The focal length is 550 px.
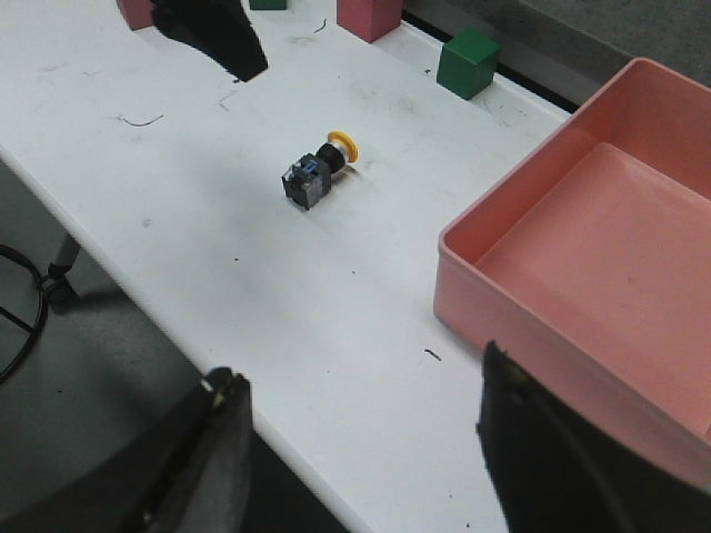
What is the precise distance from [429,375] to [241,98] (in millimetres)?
378

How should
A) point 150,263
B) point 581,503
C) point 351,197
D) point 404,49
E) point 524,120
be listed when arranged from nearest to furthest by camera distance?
1. point 581,503
2. point 150,263
3. point 351,197
4. point 524,120
5. point 404,49

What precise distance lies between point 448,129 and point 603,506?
1.872 feet

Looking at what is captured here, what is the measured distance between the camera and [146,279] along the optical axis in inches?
18.76

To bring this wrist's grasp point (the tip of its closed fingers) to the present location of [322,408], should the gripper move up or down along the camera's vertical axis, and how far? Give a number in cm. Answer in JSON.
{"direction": "down", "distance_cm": 8.6}

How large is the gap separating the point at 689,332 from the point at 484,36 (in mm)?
393

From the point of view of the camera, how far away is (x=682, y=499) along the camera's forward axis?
65 millimetres

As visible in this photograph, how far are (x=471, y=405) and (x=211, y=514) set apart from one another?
0.36 metres

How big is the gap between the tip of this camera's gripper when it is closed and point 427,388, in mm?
330

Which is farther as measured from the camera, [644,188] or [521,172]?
[644,188]

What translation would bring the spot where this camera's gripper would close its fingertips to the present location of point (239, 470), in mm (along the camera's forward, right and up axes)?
(-11, -25, -9)

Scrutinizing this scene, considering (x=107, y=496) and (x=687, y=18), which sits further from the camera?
(x=687, y=18)

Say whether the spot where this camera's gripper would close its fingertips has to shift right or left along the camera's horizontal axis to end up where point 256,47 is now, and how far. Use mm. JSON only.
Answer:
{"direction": "left", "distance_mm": 65}

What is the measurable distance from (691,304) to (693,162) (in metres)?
0.15

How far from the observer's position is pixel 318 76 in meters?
0.65

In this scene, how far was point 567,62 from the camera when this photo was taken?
58.6 cm

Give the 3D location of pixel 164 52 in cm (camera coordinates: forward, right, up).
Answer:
(65.9, -22.4, 24.0)

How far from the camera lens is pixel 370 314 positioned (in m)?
0.47

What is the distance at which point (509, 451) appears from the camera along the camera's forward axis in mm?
96

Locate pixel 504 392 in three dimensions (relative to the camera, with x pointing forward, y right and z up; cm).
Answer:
(9.7, 2.7, -2.5)

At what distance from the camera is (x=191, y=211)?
523 mm

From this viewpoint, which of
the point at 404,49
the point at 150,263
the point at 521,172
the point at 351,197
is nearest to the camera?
the point at 521,172

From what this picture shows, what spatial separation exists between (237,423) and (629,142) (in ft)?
1.91

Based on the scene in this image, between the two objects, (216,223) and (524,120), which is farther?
(524,120)

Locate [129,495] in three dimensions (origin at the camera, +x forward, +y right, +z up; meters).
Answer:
(0.069, -0.028, -0.030)

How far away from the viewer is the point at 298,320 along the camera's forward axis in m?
0.46

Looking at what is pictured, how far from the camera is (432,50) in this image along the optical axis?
0.68m
